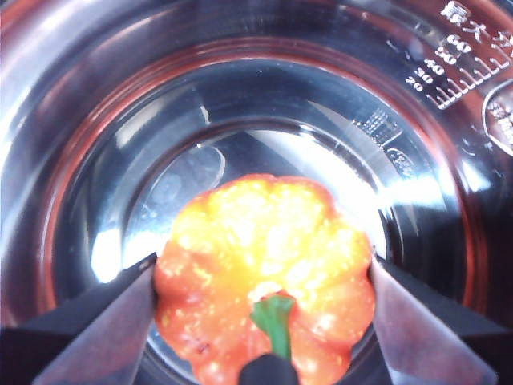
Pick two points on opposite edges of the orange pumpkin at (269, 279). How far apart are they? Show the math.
True size ≈ 6.7 cm
Endpoints: (157, 279), (368, 279)
Apparent size = 368 - 157 = 211 px
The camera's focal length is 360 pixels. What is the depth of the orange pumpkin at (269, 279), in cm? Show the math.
Distance = focal length * true size / apparent size = 360 * 6.7 / 211 = 11.4 cm
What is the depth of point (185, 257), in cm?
11.1
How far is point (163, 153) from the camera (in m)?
0.183
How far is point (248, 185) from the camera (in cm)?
11.8
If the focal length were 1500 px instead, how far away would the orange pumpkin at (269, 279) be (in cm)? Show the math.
Distance = focal length * true size / apparent size = 1500 * 6.7 / 211 = 47.6 cm
